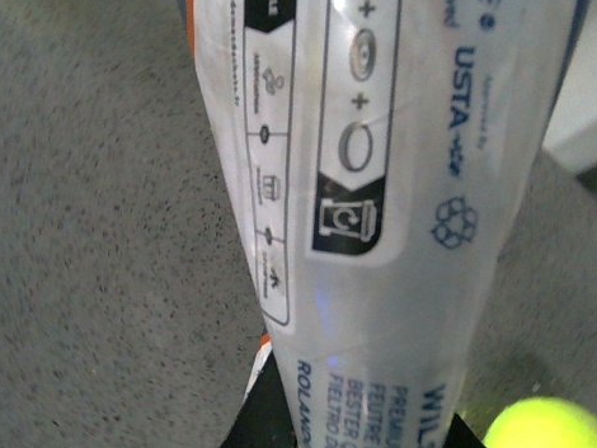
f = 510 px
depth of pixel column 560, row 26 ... 56 millimetres
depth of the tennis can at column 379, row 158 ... 54 millimetres
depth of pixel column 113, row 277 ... 260 millimetres
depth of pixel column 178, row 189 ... 288 millimetres
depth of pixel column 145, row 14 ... 324 millimetres
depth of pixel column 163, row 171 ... 289 millimetres
